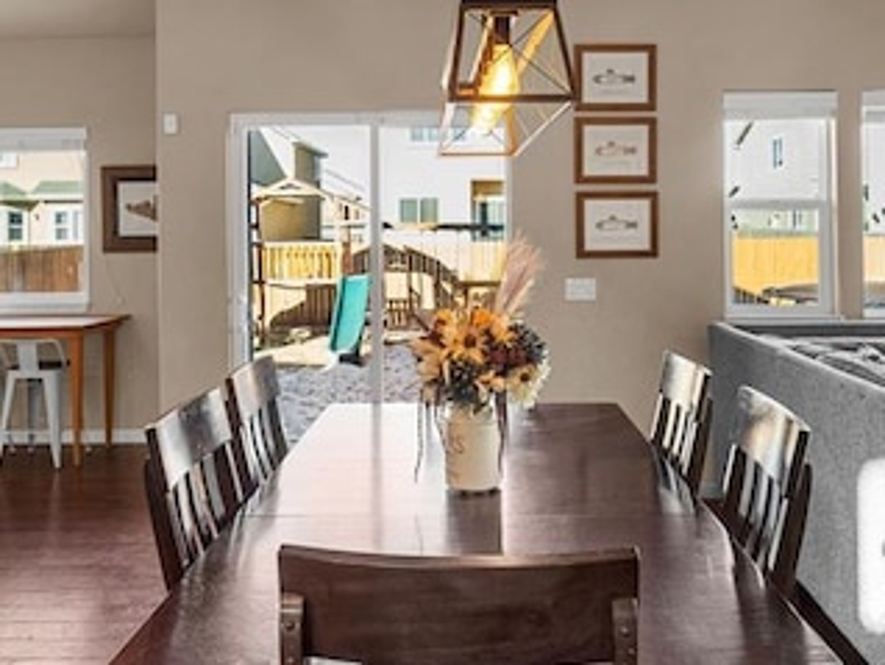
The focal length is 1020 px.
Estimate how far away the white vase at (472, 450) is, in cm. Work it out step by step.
Opposite edges: (472, 407), (472, 494)
True size ≈ 18.7 cm
Apparent size = 494 - 407 = 87 px
Depth = focal length × true size / apparent size = 1020 × 18.7 / 87 = 219.2 cm
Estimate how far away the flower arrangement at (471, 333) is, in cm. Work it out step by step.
Opposite edges: (518, 237), (518, 401)
True size ≈ 34.1 cm
Apparent size = 401 - 237 = 164 px
Depth = focal length × true size / apparent size = 1020 × 34.1 / 164 = 212.1 cm
